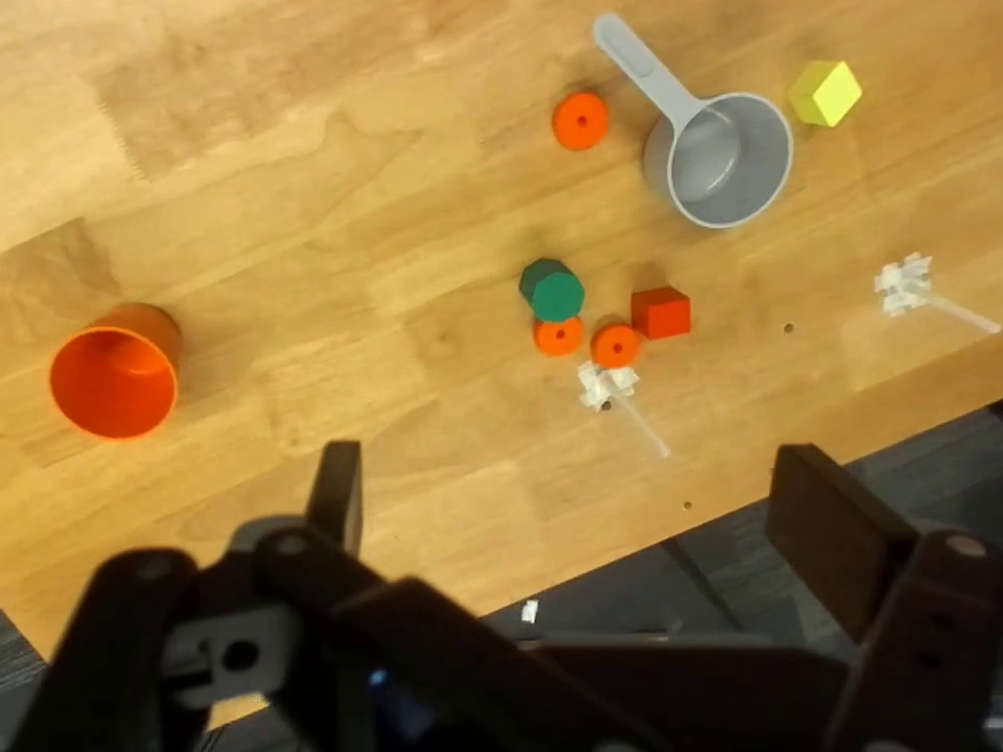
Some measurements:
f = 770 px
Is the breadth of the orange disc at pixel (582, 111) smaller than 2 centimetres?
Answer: Nope
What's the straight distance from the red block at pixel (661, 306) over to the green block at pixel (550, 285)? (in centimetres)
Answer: About 8.9 centimetres.
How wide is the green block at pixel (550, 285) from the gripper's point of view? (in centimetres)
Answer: roughly 3.7 centimetres
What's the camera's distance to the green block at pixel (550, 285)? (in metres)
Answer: Somewhere near 0.536 metres.
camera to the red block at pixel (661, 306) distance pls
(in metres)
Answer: Roughly 0.558 metres from the viewpoint.
